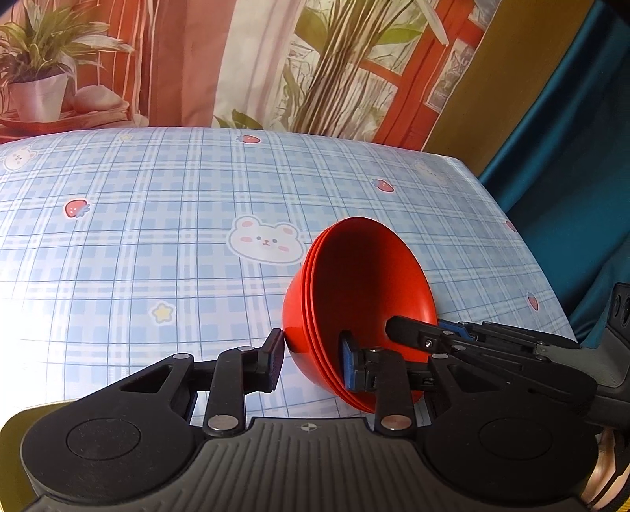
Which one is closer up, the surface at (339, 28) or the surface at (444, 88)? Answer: The surface at (339, 28).
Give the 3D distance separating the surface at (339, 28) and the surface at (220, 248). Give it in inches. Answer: 14.7 inches.
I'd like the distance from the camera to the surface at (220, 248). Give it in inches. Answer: 9.6 inches.
